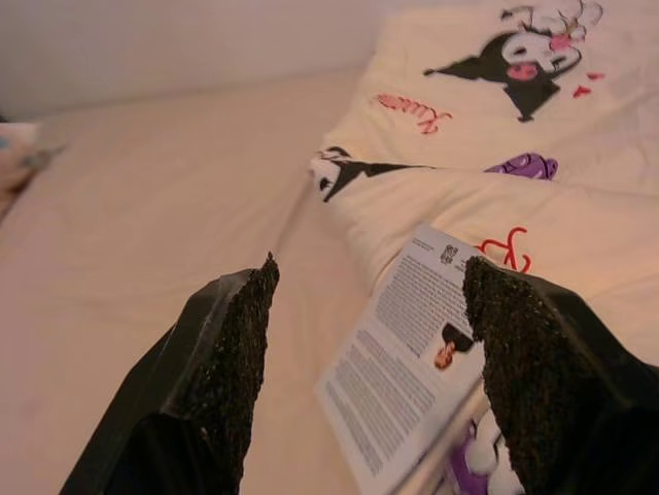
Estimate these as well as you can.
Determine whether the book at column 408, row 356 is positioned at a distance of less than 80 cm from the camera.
Yes
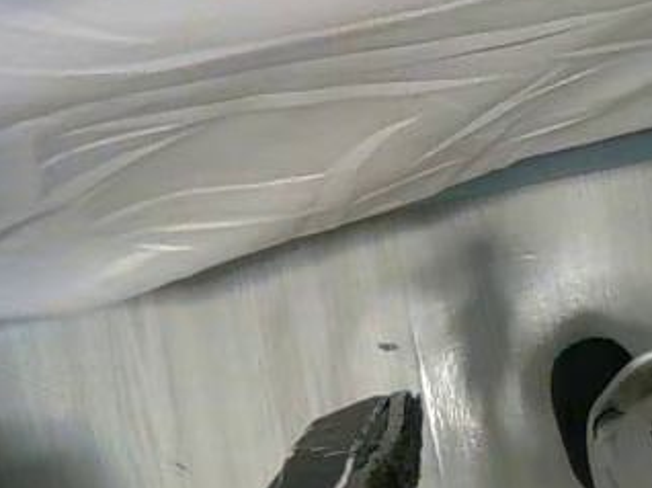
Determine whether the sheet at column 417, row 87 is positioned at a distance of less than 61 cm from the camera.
Yes
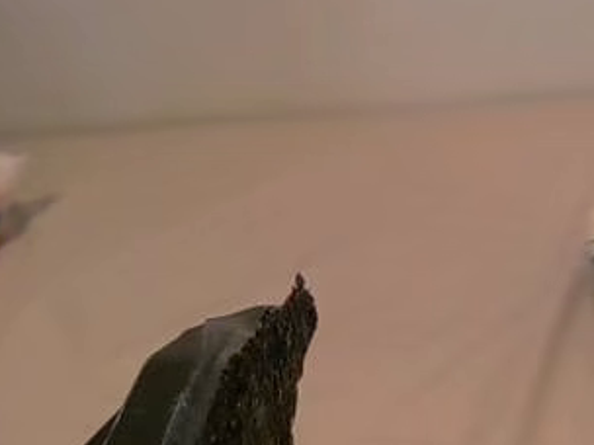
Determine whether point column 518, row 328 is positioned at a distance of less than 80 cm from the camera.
Yes
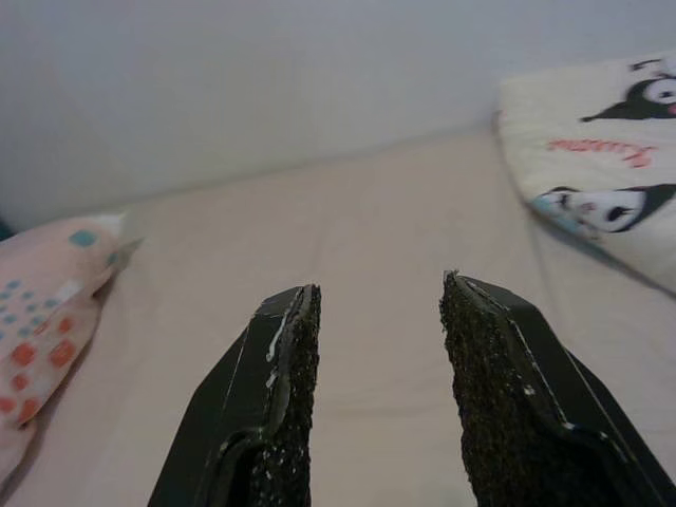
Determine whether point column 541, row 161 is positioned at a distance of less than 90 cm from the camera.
Yes
